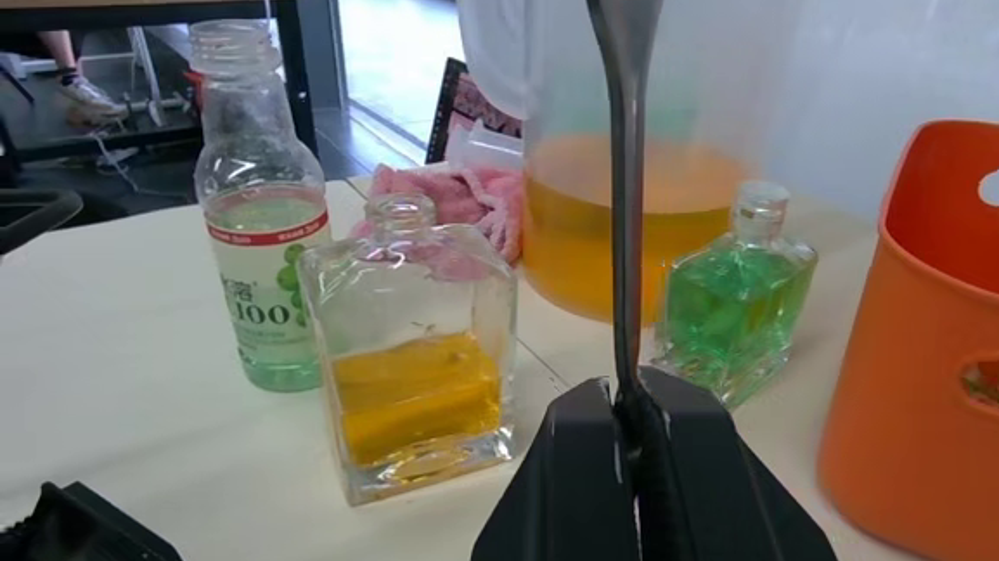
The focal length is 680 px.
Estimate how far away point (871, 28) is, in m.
0.743
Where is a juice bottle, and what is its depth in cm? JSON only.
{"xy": [257, 283], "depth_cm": 37.0}
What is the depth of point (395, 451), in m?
0.337
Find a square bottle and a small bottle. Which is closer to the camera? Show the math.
Square bottle: pixel (412, 361), depth ≈ 31.8 cm
Small bottle: pixel (738, 300), depth ≈ 38.5 cm
Comparison: 31.8 < 38.5
Closer to the camera: square bottle
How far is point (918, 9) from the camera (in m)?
0.702
